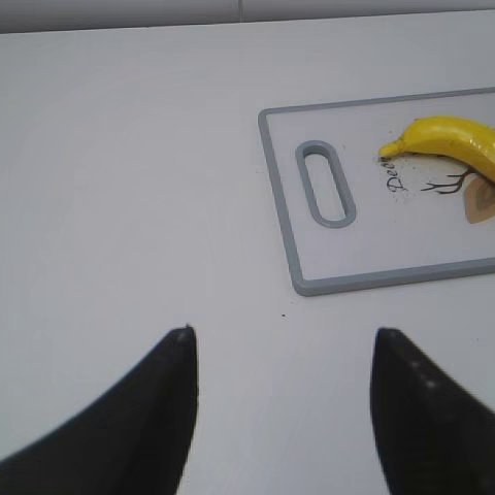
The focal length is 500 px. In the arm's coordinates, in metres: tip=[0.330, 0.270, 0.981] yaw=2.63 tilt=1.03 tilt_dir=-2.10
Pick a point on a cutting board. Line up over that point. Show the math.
Cutting board: pixel (293, 237)
Spot straight below the gripper: below the picture
Gap right in the picture ~ 0.018 m
Gap up in the picture ~ 0.209 m
Picture right, in the arm's axes = (cos(yaw), sin(yaw)) = (cos(2.63), sin(2.63)) = (-0.872, 0.490)
Picture up, in the arm's axes = (-sin(yaw), cos(yaw)) = (-0.490, -0.872)
Move = gap right * picture right + gap up * picture up = 0.018 * (-0.872, 0.490) + 0.209 * (-0.490, -0.872) = (-0.118, -0.173) m
Target = tip + move = (0.330, 0.270) + (-0.118, -0.173) = (0.212, 0.097) m
Distance to move = sqrt((-0.118)**2 + (-0.173)**2) = 0.209 m
Lined up before the move (within 0.02 m)? 0.209 >= 0.02, so no
